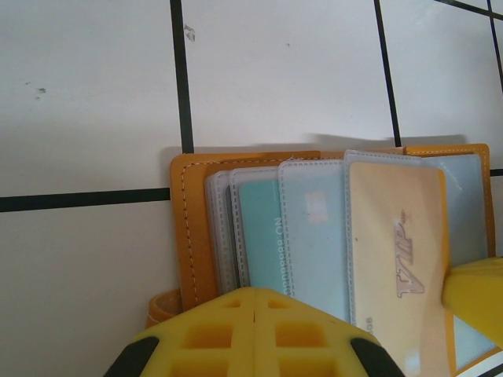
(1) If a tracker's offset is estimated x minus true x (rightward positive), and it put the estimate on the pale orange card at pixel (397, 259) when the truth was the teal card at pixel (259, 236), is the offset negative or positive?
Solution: Positive
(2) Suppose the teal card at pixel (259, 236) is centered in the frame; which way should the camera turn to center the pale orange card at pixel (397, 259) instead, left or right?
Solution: Right
